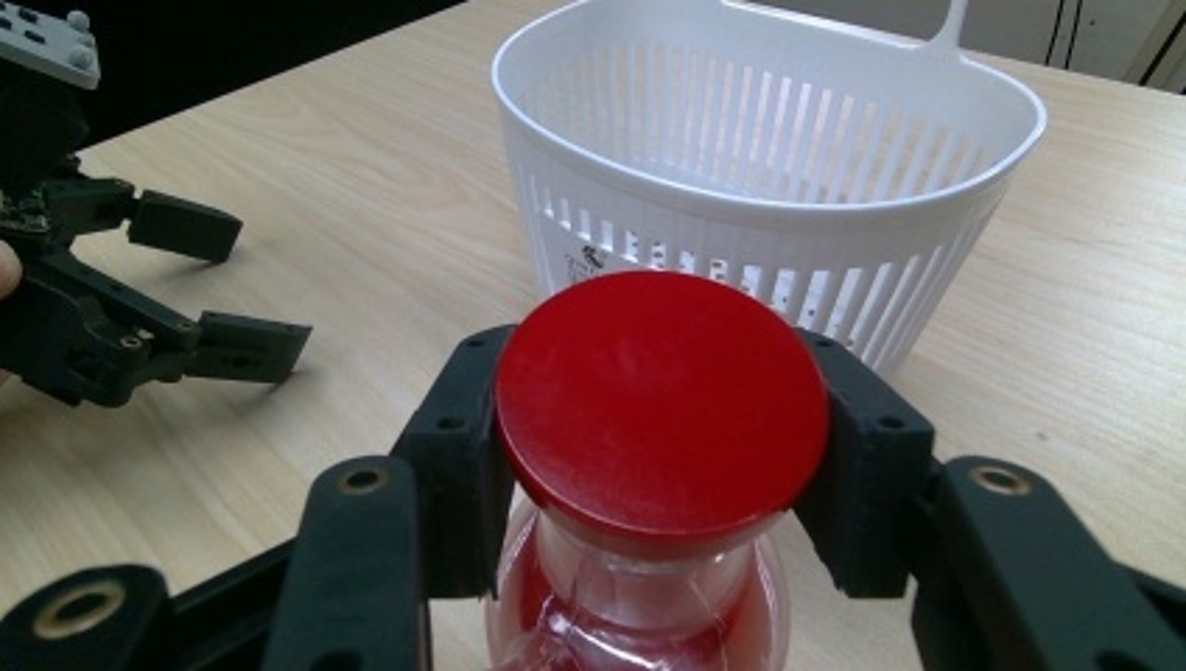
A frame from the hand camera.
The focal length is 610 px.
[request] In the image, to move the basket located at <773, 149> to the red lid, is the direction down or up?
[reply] Down.
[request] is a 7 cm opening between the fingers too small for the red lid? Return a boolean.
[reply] False
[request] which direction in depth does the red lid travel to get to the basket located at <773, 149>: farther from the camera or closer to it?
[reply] Farther.
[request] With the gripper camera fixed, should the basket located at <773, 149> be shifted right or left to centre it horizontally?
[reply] Left.
